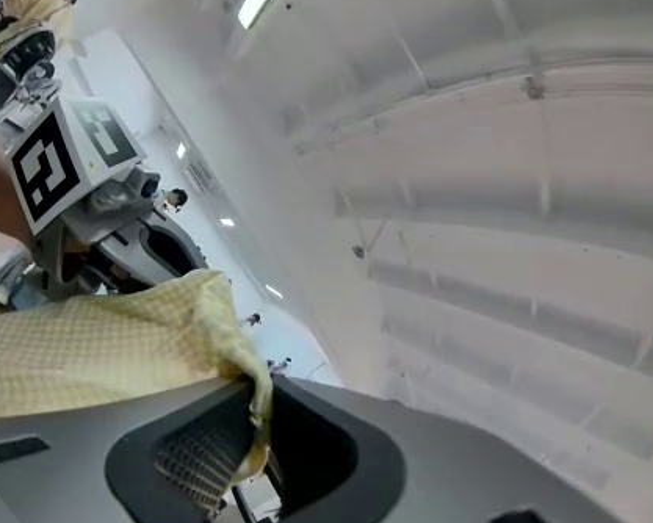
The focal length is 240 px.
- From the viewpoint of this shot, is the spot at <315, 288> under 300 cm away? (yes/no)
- No
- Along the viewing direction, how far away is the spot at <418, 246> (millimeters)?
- Estimated at 3549 mm.
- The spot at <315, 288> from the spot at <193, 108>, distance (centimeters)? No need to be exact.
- I'd say 364 cm.
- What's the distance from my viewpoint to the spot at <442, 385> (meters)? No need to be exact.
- About 5.07 m from the camera.
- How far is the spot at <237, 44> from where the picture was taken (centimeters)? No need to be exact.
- The camera is 227 cm from the spot at <237, 44>.
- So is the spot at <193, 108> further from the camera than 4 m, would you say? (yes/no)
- No
